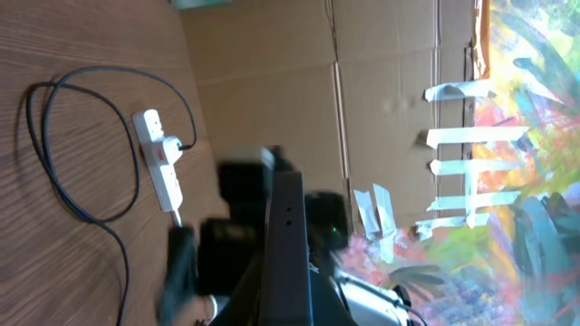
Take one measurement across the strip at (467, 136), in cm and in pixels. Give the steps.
Actual size ≈ 31.0 cm
Edge pixels: (426, 139), (522, 133)
Size in the image = sqrt((522 - 426)^2 + (139 - 133)^2) = 96 px
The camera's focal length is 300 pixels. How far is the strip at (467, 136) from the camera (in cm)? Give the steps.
Depth = focal length * actual size / size in the image = 300 * 31.0 / 96 = 96.9 cm
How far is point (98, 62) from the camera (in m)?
0.466
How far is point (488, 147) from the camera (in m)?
0.961
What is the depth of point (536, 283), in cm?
112.2
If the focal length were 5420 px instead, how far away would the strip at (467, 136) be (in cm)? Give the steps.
Depth = focal length * actual size / size in the image = 5420 * 31.0 / 96 = 1750.2 cm
